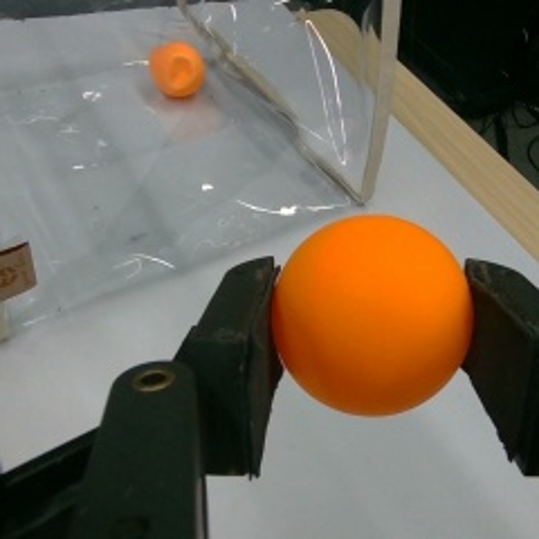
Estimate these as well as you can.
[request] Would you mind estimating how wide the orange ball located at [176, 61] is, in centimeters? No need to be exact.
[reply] I'd estimate 4 centimeters.
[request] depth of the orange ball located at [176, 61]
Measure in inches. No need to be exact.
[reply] It's about 14 inches away.
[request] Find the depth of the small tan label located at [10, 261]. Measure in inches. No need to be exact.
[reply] The depth is 8 inches.
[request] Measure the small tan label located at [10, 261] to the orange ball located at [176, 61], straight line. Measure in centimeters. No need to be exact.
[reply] 22 centimeters
